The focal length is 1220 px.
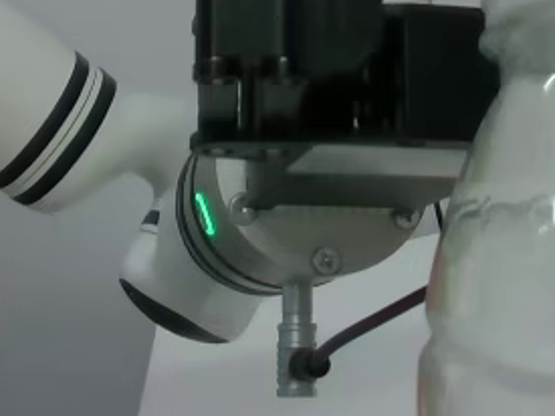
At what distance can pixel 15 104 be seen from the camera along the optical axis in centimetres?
42.8

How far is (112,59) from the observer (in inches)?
31.71

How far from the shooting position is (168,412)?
67.5 cm

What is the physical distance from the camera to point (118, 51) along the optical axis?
2.633 ft

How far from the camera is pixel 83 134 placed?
1.445ft

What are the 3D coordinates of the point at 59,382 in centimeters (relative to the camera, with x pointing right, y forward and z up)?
(-14.9, 85.7, -11.9)

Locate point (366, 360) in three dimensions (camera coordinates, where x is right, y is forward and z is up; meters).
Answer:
(0.049, 0.672, -0.083)

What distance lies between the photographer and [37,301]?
0.84 meters

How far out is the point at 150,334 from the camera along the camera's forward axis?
843 mm

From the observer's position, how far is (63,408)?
864 mm

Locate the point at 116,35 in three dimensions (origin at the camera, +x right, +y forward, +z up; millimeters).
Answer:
(-106, 798, 113)

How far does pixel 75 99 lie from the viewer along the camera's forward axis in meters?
0.44

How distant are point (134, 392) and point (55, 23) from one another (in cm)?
25.9
